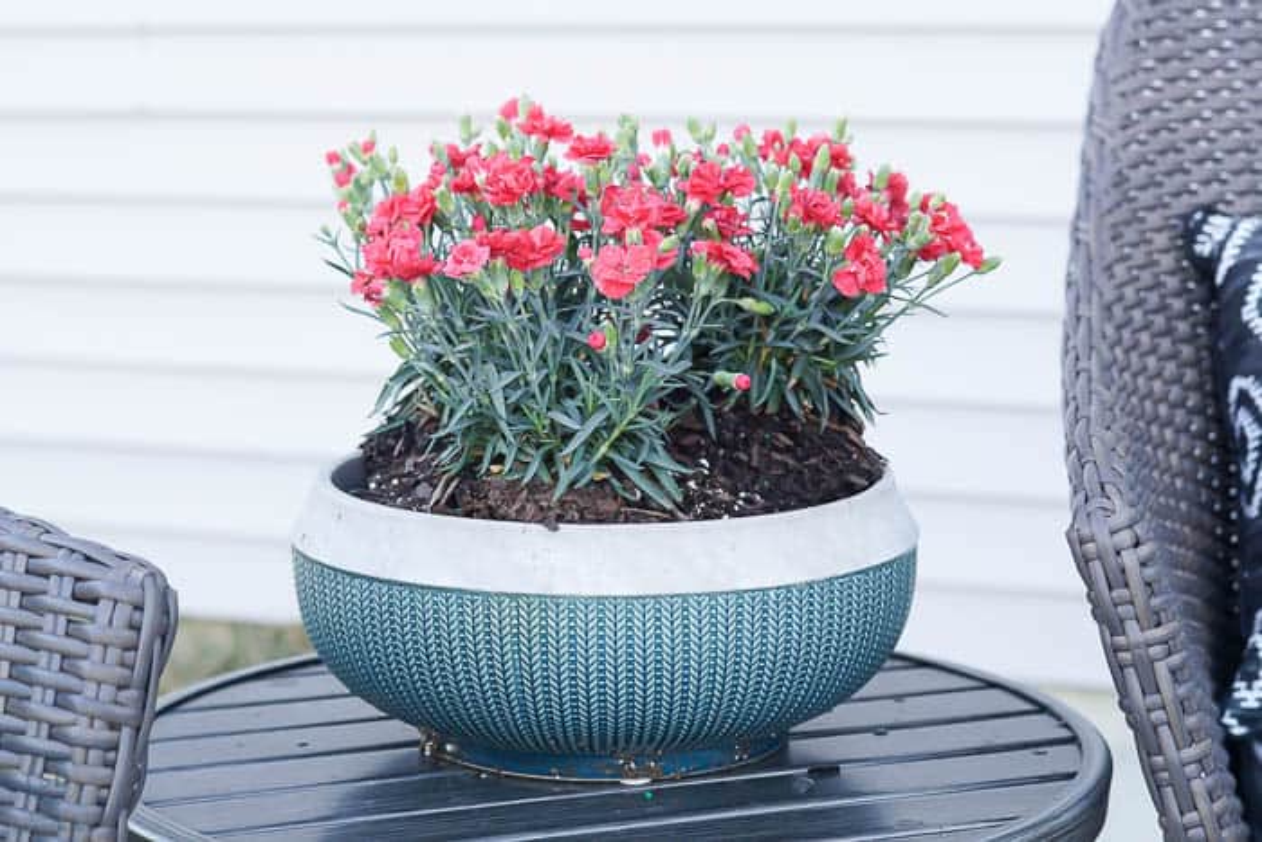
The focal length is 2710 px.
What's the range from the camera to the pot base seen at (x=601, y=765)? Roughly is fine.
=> 143 centimeters
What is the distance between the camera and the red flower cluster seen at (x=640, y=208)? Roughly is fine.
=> 137 centimeters
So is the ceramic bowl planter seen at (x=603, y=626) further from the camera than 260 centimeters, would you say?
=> No
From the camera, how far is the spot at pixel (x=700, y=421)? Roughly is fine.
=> 147 centimeters
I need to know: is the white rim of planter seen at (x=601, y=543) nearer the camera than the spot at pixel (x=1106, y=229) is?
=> Yes
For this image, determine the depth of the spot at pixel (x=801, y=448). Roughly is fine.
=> 148 centimeters
